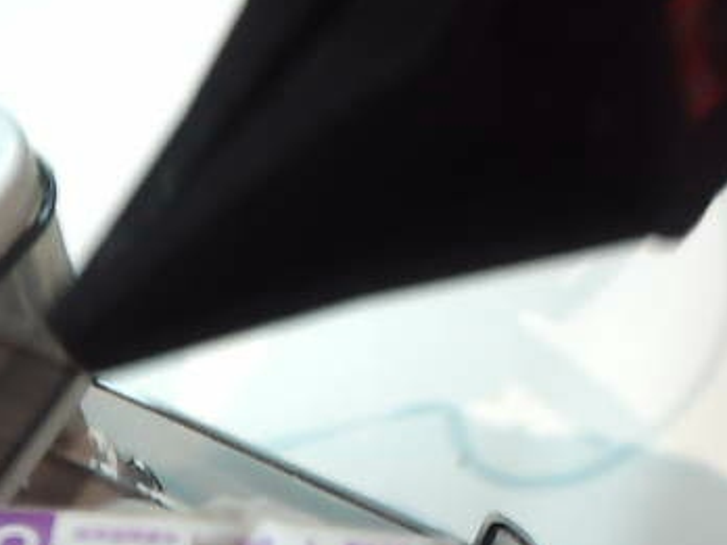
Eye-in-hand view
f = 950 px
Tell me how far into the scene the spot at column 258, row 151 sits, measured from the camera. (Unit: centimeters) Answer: It's about 12 centimeters away.
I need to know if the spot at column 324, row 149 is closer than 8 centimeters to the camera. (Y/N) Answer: N
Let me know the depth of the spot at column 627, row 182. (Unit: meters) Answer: Roughly 0.14 meters.
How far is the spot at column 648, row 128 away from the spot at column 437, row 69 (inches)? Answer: approx 1 inch
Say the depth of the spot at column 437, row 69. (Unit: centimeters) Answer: About 13 centimeters from the camera.
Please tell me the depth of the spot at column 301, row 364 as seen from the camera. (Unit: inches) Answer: The depth is 12 inches.
